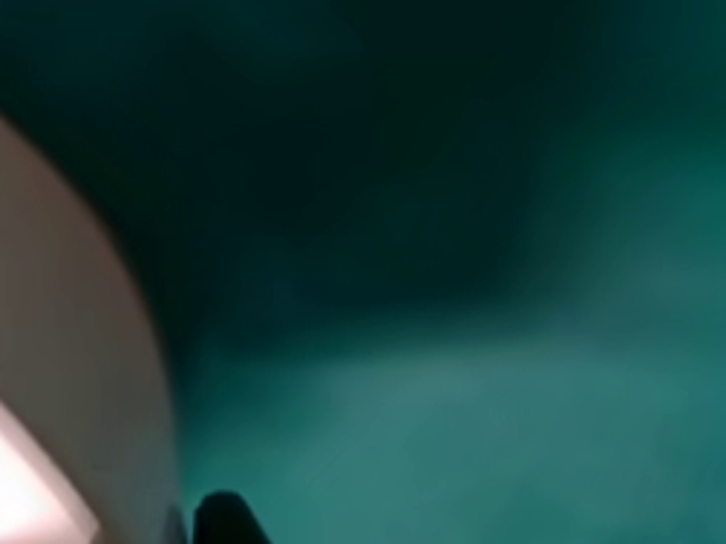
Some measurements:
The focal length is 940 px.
Does the surface at (508, 536) sit beyond the 3 in mark from the camera? Yes or no?
Answer:
yes
Does the surface at (597, 99) sit beyond the 6 in mark from the camera? Yes or no?
Answer:
no
Does the surface at (646, 174) sit beyond the 5.5 in mark from the camera? Yes or no?
Answer:
no
Does the surface at (315, 79) sit beyond the 2 in mark from the camera? Yes or no?
Answer:
yes
Does the surface at (105, 10) sit beyond the 5 in mark from the camera? Yes or no?
Answer:
no
Does the surface at (15, 107) sit beyond the 2 in mark from the camera? Yes or no?
Answer:
yes
i need the depth for the surface at (185, 343)
Answer:
approx. 4.6 in
Let me check the distance from the surface at (15, 107) to the surface at (185, 343).
Answer:
approx. 1.4 in
